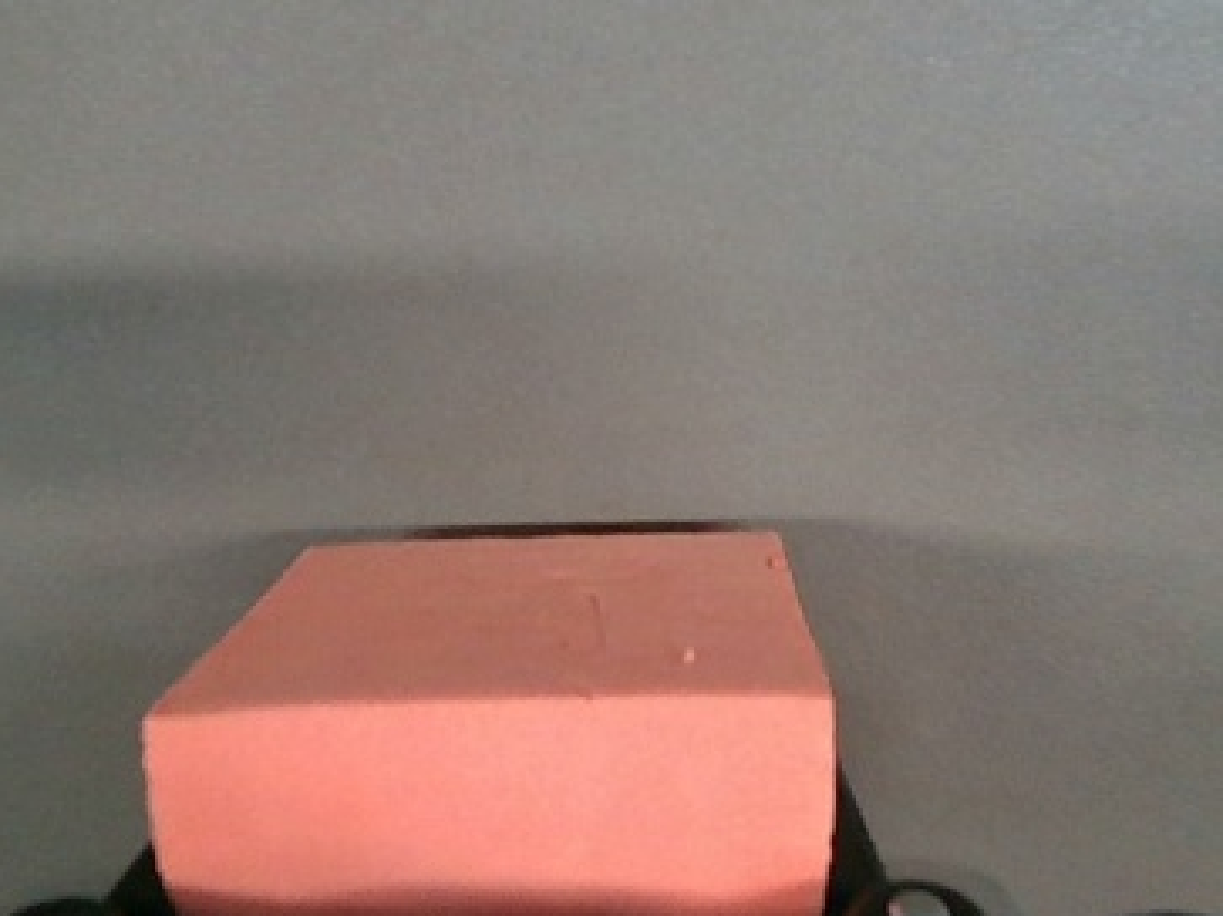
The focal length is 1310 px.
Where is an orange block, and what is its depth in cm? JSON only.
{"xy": [490, 793], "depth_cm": 10.9}
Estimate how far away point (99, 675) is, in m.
0.198
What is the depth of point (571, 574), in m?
0.147
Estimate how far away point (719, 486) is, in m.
0.186
